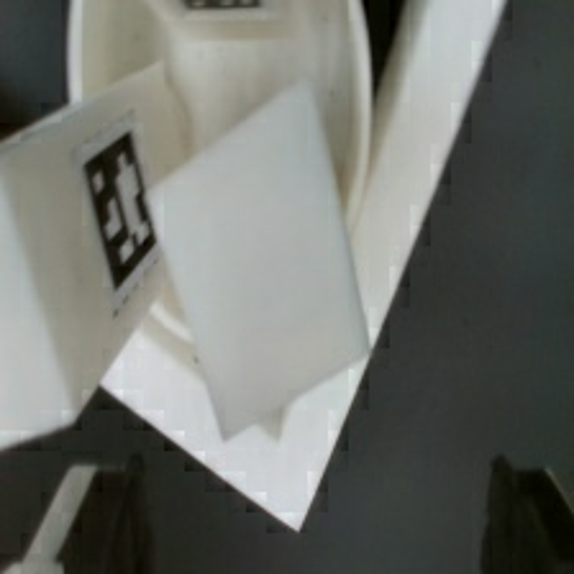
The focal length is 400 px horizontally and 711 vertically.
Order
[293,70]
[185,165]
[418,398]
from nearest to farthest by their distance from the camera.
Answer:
[185,165], [293,70], [418,398]

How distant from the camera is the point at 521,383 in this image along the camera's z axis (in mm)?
191

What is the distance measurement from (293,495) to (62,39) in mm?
140

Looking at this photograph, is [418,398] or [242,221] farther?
[418,398]

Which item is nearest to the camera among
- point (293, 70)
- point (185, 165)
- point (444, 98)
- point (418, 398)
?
point (185, 165)

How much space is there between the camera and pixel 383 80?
6.20 inches

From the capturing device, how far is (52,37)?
0.530 ft

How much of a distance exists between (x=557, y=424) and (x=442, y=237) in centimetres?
8.2

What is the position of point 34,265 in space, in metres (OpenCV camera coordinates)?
(-0.056, -0.002, 0.089)

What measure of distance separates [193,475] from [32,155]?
138 mm

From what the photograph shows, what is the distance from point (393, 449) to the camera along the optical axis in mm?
200

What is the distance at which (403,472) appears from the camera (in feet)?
0.667

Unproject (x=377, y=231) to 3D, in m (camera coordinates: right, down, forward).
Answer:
(0.031, -0.010, 0.145)

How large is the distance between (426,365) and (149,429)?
135 mm

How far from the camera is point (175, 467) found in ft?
0.673

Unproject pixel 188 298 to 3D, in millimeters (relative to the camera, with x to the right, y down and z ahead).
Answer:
(-22, 2, 86)

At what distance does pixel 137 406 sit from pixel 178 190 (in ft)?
0.322

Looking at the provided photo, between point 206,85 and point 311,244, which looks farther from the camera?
point 206,85

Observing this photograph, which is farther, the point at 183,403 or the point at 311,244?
the point at 183,403

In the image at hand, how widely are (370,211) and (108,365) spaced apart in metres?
0.088

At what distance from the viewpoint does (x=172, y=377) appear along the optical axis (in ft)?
0.525

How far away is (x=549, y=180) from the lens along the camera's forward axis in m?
0.170

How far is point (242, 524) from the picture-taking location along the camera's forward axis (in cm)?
21.2
